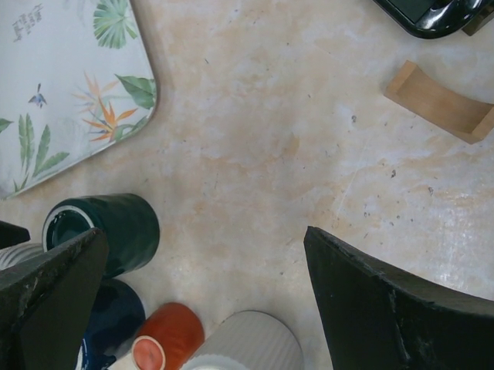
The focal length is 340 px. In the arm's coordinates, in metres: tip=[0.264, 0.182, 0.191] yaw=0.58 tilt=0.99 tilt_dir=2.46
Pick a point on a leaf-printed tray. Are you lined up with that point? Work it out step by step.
Leaf-printed tray: at (58, 89)
Where the gripper would land if it went straight down: (287, 219)
Error right in the image ~ -0.284 m
Error up in the image ~ 0.158 m
Image right, in the arm's axes = (cos(yaw), sin(yaw)) = (cos(0.58), sin(0.58)) = (0.836, 0.548)
Image up, in the arm's axes = (-sin(yaw), cos(yaw)) = (-0.548, 0.836)
Move = error right * image right + error up * image up = -0.284 * (0.836, 0.548) + 0.158 * (-0.548, 0.836) = (-0.324, -0.024) m
Goal = tip + move = (0.264, 0.182) + (-0.324, -0.024) = (-0.060, 0.158) m
Distance to move = sqrt((-0.324)**2 + (-0.024)**2) = 0.325 m
Lined up (within 0.02 m)? 0.325 >= 0.02, so no
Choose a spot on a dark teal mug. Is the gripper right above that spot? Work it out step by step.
Dark teal mug: at (119, 213)
Where the gripper would land if it went straight down: (287, 219)
Error right in the image ~ -0.150 m
Error up in the image ~ 0.004 m
Image right, in the arm's axes = (cos(yaw), sin(yaw)) = (cos(0.58), sin(0.58)) = (0.836, 0.548)
Image up, in the arm's axes = (-sin(yaw), cos(yaw)) = (-0.548, 0.836)
Move = error right * image right + error up * image up = -0.150 * (0.836, 0.548) + 0.004 * (-0.548, 0.836) = (-0.128, -0.079) m
Goal = tip + move = (0.264, 0.182) + (-0.128, -0.079) = (0.136, 0.103) m
Distance to move = sqrt((-0.128)**2 + (-0.079)**2) = 0.150 m
Lined up (within 0.02 m)? 0.150 >= 0.02, so no
